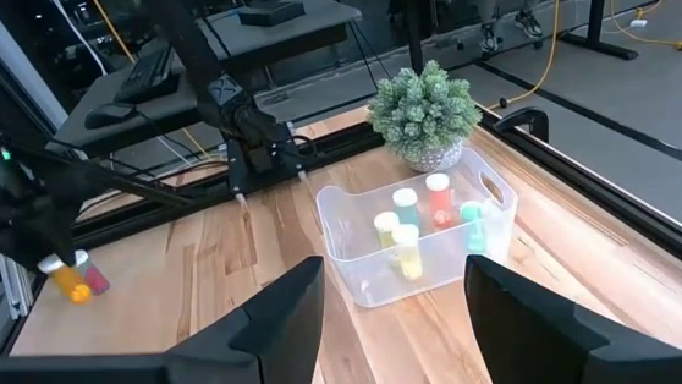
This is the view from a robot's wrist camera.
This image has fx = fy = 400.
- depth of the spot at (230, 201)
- Approx. 65.5 centimetres
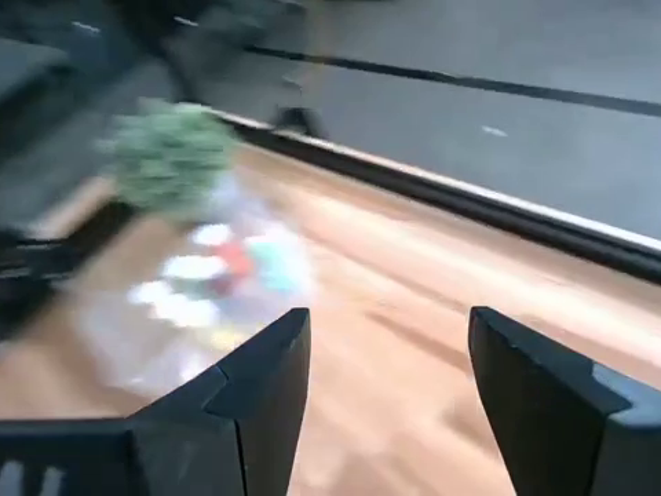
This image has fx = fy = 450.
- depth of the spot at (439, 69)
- Approx. 215.2 centimetres
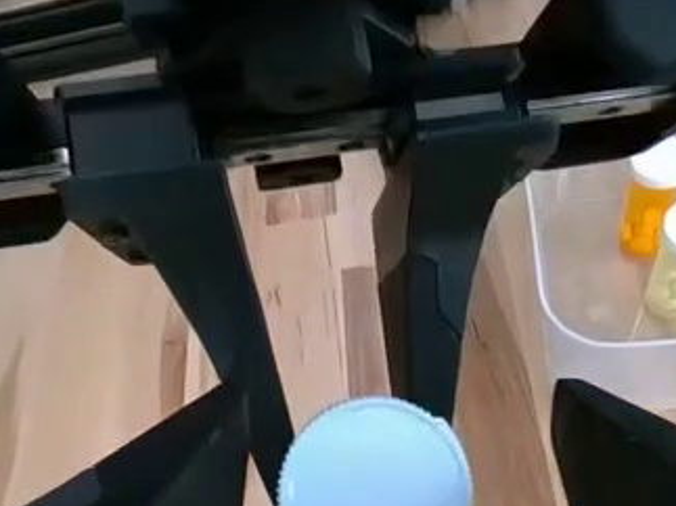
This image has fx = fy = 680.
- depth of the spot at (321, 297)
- Approx. 36.5 centimetres
